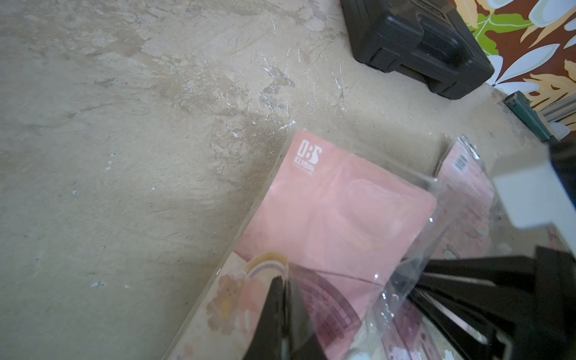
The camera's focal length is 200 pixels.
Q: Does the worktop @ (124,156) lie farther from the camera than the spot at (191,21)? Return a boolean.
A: False
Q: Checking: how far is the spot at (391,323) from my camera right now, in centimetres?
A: Approximately 16.2 centimetres.
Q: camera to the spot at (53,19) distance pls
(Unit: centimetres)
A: Approximately 15.8 centimetres.
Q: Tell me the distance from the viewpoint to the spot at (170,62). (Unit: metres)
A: Approximately 0.181 metres.
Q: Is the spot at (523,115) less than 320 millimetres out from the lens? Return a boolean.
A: False
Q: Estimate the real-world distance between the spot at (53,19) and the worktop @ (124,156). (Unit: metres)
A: Approximately 0.126 metres.
